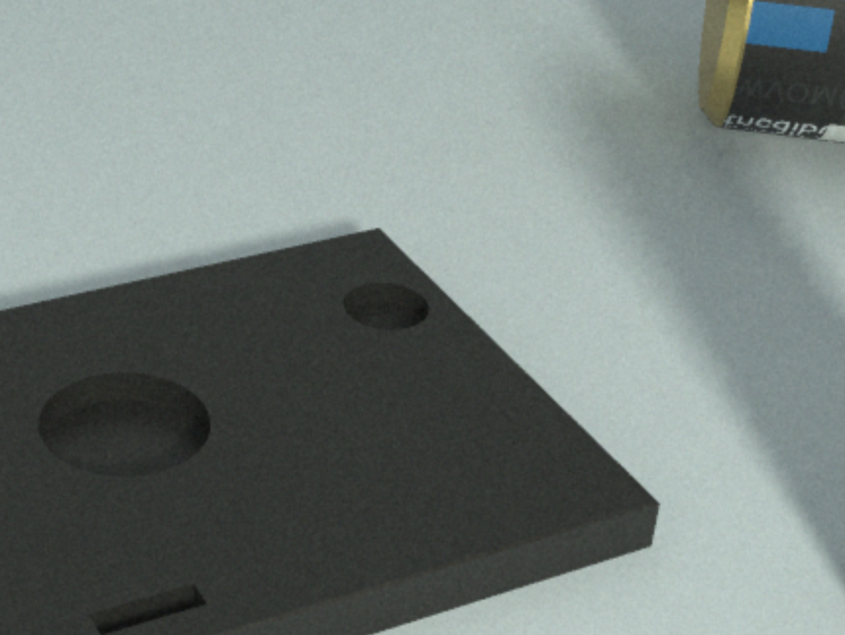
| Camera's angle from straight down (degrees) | 57 deg |
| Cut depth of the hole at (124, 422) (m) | 0.006 metres |
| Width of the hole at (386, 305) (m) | 0.018 metres |
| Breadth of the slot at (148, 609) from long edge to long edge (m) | 0.005 metres |
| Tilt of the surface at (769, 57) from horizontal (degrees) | 84 deg |
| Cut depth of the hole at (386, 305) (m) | 0.005 metres |
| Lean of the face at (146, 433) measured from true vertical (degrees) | 90 deg |
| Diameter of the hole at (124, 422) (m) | 0.032 metres |
